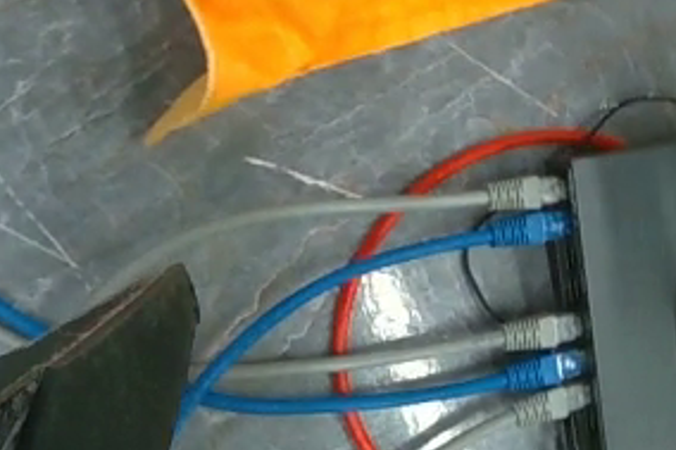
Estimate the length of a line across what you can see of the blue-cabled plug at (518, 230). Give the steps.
Physical size ≈ 3.4 cm
Edge pixels: (490, 235), (570, 222)
Size in the image = √((570 − 490)² + (235 − 222)²) = 81 px
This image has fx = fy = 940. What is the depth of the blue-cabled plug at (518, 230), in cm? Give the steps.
Depth = focal length × physical size ÷ size in the image = 940 × 3.4 ÷ 81 = 39.5 cm
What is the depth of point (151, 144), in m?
0.354
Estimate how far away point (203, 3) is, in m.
0.322
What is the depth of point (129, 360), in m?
0.117
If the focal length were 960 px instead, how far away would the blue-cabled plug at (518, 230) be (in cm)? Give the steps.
Depth = focal length × physical size ÷ size in the image = 960 × 3.4 ÷ 81 = 40.3 cm
